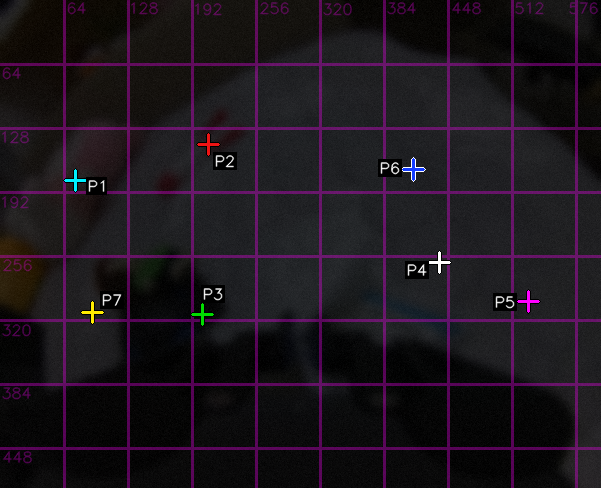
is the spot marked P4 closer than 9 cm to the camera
No.
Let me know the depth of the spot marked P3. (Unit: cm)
It's about 23.7 cm away.
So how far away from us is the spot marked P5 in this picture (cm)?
I'd say 14.4 cm.
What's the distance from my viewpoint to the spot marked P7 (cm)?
The depth is 34.4 cm.
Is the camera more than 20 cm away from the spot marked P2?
Yes.
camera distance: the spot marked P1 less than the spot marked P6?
No.
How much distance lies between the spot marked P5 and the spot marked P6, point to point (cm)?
I'd say 16.4 cm.
